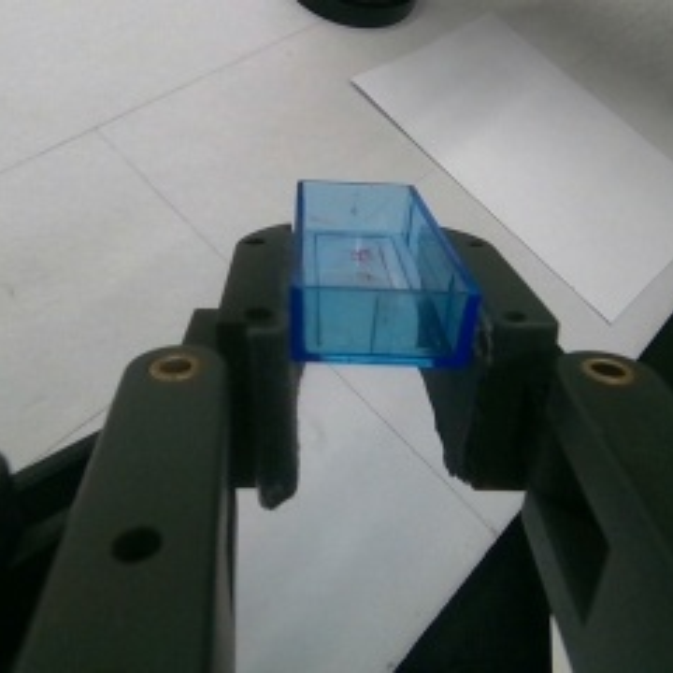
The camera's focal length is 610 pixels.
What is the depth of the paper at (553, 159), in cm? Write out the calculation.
Real span ≈ 14.6 cm
Edge pixels: (432, 46), (665, 264)
Span in pixels = sqrt((665 - 432)^2 + (264 - 46)^2) = 319 px
Depth = focal length * real span / span in pixels = 610 * 14.6 / 319 = 27.9 cm
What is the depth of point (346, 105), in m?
0.259
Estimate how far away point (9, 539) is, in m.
0.063
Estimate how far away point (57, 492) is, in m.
0.074
